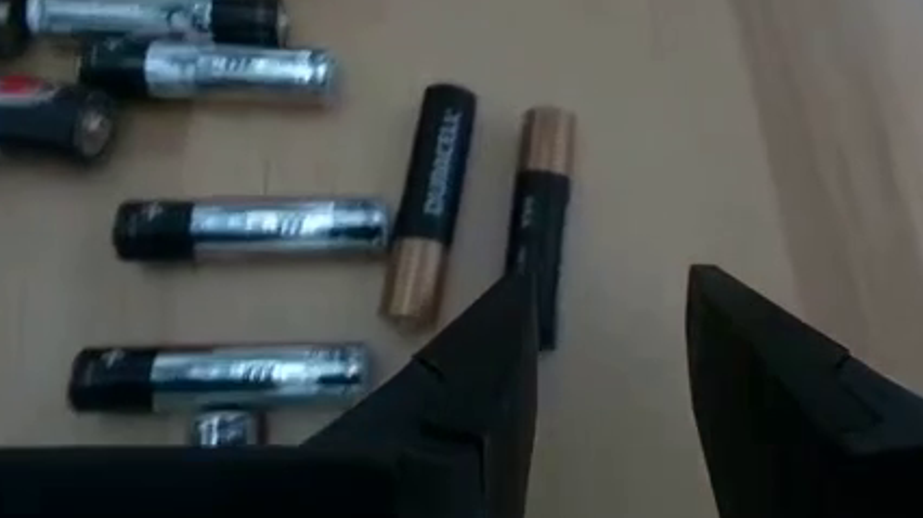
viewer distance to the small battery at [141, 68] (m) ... 0.12
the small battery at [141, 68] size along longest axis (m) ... 0.04
